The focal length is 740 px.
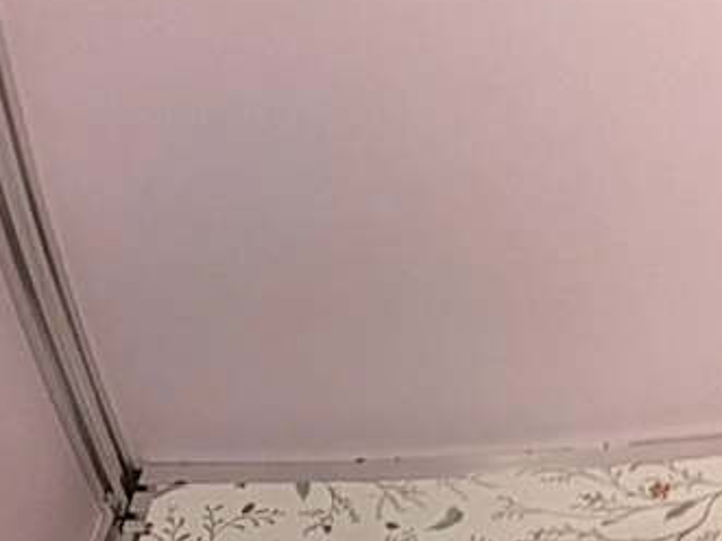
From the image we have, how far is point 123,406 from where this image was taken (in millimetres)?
542

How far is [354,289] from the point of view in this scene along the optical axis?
0.48m

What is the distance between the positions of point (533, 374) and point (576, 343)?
0.04 metres

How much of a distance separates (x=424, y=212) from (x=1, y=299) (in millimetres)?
277

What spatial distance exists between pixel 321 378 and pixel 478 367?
11.0 cm

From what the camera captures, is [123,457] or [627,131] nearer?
[627,131]

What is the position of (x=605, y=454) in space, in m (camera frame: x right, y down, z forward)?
(0.181, 0.136, 0.519)

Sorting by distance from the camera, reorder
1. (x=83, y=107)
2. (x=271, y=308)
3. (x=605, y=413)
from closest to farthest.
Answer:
1. (x=83, y=107)
2. (x=271, y=308)
3. (x=605, y=413)

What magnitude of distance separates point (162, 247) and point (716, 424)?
1.418 ft

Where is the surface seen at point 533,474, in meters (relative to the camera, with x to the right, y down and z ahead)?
(0.123, 0.146, 0.509)

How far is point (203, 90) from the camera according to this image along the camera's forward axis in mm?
417

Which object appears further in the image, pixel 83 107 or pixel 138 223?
pixel 138 223

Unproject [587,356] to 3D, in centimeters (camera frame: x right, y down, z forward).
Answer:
(15.8, 5.9, 50.1)

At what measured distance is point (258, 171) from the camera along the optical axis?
0.44 metres

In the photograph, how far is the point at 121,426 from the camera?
1.816 ft

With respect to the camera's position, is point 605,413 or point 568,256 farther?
point 605,413

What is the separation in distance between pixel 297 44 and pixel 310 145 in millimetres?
61

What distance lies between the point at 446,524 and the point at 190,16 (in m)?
0.36

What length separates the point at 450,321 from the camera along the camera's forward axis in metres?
0.49

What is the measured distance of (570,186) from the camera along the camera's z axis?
43.8 centimetres

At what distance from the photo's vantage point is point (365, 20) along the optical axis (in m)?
0.39

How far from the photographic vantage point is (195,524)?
495 mm

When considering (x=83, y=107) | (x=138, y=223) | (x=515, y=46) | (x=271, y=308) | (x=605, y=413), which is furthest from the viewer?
(x=605, y=413)
